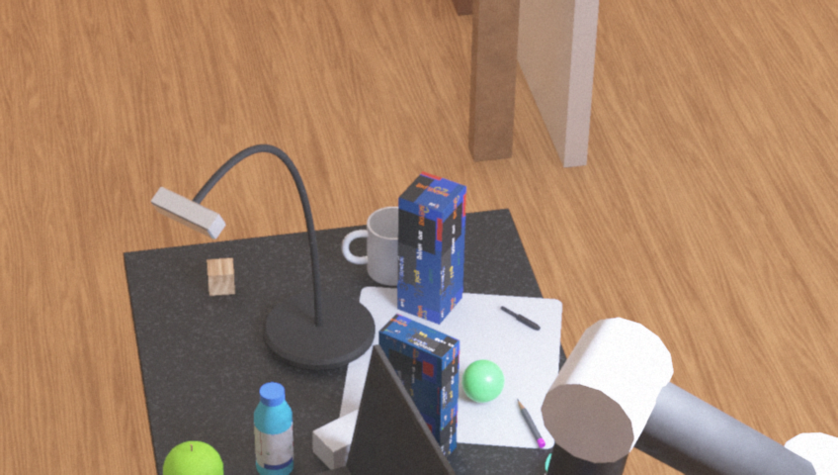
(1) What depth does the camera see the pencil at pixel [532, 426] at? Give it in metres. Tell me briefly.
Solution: The camera is 2.80 m from the pencil at pixel [532, 426].
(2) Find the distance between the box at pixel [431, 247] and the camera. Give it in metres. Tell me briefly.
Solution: 2.89 m.
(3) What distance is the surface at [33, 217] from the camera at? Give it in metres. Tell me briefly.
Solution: 4.53 m from the camera.
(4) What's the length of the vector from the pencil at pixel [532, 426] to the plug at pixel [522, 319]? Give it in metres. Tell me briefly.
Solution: Just about 0.21 m.
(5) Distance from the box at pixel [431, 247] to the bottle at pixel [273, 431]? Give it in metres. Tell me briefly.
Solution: Somewhere around 0.37 m.
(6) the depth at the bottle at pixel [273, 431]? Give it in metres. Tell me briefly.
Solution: Depth: 2.68 m.
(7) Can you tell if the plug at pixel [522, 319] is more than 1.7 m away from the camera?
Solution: yes
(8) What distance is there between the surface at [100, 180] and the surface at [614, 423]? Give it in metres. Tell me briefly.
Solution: About 2.54 m.
